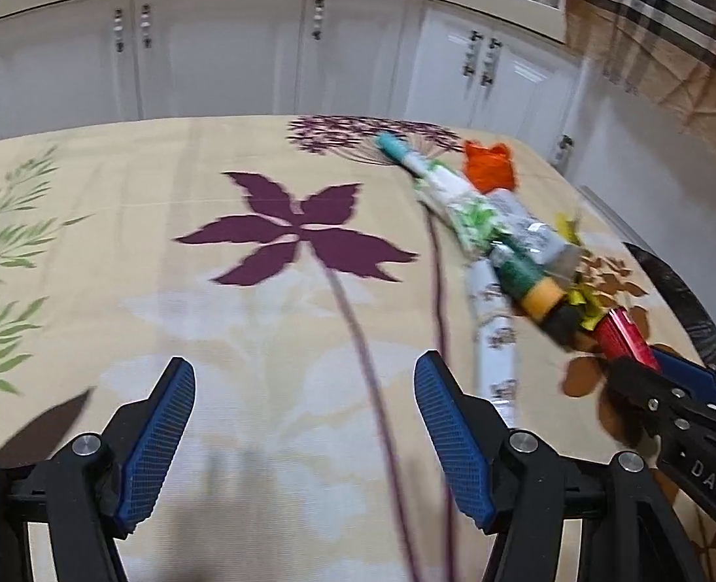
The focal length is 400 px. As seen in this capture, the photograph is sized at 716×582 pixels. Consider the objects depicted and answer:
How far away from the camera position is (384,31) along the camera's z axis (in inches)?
37.59

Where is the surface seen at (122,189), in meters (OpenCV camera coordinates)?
(-0.164, -0.070, 0.239)

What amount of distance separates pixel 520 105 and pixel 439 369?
2.675ft

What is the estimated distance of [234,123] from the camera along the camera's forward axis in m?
0.33

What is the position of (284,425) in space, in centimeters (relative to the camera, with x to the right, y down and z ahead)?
(-2.8, 5.4, 15.1)

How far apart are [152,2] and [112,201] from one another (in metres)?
0.83

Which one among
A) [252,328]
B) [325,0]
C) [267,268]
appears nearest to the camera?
[252,328]

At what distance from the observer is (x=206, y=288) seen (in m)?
0.19

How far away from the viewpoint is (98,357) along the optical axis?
0.495 feet

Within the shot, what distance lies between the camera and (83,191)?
0.23 meters

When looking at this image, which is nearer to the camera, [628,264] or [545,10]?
[628,264]

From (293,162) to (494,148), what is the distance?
157 mm

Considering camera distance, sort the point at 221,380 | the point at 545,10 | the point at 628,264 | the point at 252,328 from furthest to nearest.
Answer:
the point at 545,10, the point at 628,264, the point at 252,328, the point at 221,380

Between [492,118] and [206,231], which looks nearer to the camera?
[206,231]

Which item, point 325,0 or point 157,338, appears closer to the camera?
point 157,338

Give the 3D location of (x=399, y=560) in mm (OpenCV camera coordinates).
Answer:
(18, 97, 120)

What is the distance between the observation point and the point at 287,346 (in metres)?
0.18

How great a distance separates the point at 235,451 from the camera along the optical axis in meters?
0.14

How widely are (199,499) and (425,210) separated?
0.740ft

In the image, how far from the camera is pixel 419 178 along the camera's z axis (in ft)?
0.90

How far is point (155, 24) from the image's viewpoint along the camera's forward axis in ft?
2.36

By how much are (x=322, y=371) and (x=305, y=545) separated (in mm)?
76

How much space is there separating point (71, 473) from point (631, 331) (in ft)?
0.76
